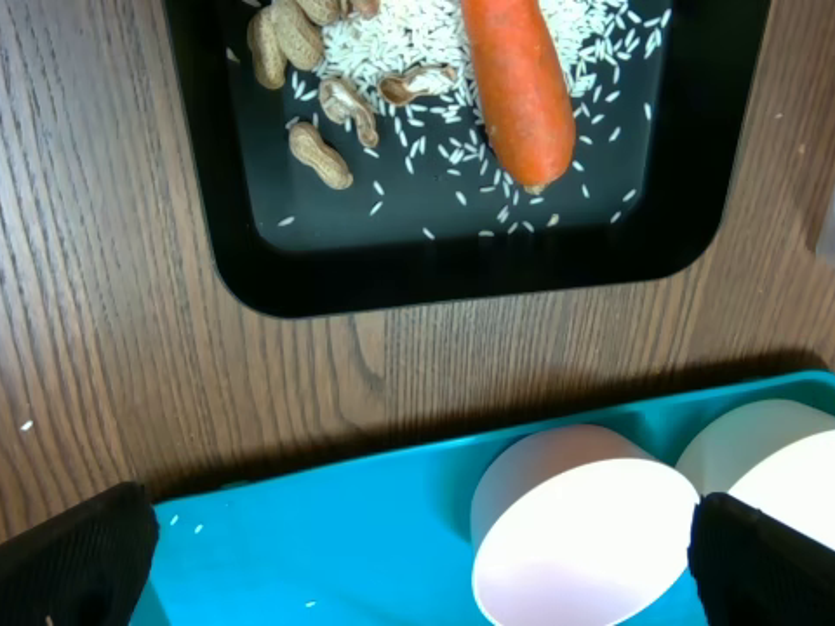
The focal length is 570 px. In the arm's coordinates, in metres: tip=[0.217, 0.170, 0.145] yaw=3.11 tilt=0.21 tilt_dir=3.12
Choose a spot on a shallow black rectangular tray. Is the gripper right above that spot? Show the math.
Shallow black rectangular tray: at (359, 261)
Going straight down, the gripper lands at: (344, 237)
Gap right in the image: about 0.005 m
Gap up in the image: about -0.010 m
Image right, in the arm's axes = (cos(yaw), sin(yaw)) = (cos(3.11), sin(3.11)) = (-1.000, 0.032)
Image up, in the arm's axes = (-sin(yaw), cos(yaw)) = (-0.032, -1.000)
Move = gap right * image right + gap up * image up = 0.005 * (-1.000, 0.032) + (-0.010) * (-0.032, -1.000) = (-0.005, 0.010) m
Target = tip + move = (0.217, 0.170) + (-0.005, 0.010) = (0.212, 0.180) m
Length of the move = sqrt((-0.005)^2 + 0.010^2) = 0.011 m
Lined up (within 0.02 m)? 0.011 < 0.02, so yes
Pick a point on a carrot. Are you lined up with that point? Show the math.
Carrot: at (521, 80)
Going straight down, the gripper lands at: (344, 237)
Gap right in the image: about 0.058 m
Gap up in the image: about 0.060 m
Image right, in the arm's axes = (cos(yaw), sin(yaw)) = (cos(3.11), sin(3.11)) = (-1.000, 0.032)
Image up, in the arm's axes = (-sin(yaw), cos(yaw)) = (-0.032, -1.000)
Move = gap right * image right + gap up * image up = 0.058 * (-1.000, 0.032) + 0.060 * (-0.032, -1.000) = (-0.060, -0.058) m
Target = tip + move = (0.217, 0.170) + (-0.060, -0.058) = (0.157, 0.112) m
Length of the move = sqrt((-0.060)^2 + (-0.058)^2) = 0.083 m
Lined up (within 0.02 m)? 0.083 >= 0.02, so no
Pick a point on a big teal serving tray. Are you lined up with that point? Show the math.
Big teal serving tray: at (327, 545)
Going straight down, the gripper lands at: (344, 237)
Gap right in the image: about -0.018 m
Gap up in the image: about -0.171 m
Image right, in the arm's axes = (cos(yaw), sin(yaw)) = (cos(3.11), sin(3.11)) = (-1.000, 0.032)
Image up, in the arm's axes = (-sin(yaw), cos(yaw)) = (-0.032, -1.000)
Move = gap right * image right + gap up * image up = -0.018 * (-1.000, 0.032) + (-0.171) * (-0.032, -1.000) = (0.023, 0.170) m
Target = tip + move = (0.217, 0.170) + (0.023, 0.170) = (0.240, 0.340) m
Length of the move = sqrt(0.023^2 + 0.170^2) = 0.172 m
Lined up (within 0.02 m)? 0.172 >= 0.02, so no
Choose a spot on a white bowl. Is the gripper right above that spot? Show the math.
White bowl: at (808, 466)
Going straight down, the gripper lands at: (344, 237)
Gap right in the image: about 0.221 m
Gap up in the image: about -0.117 m
Image right, in the arm's axes = (cos(yaw), sin(yaw)) = (cos(3.11), sin(3.11)) = (-1.000, 0.032)
Image up, in the arm's axes = (-sin(yaw), cos(yaw)) = (-0.032, -1.000)
Move = gap right * image right + gap up * image up = 0.221 * (-1.000, 0.032) + (-0.117) * (-0.032, -1.000) = (-0.217, 0.124) m
Target = tip + move = (0.217, 0.170) + (-0.217, 0.124) = (0.000, 0.294) m
Length of the move = sqrt((-0.217)^2 + 0.124^2) = 0.250 m
Lined up (within 0.02 m)? 0.250 >= 0.02, so no
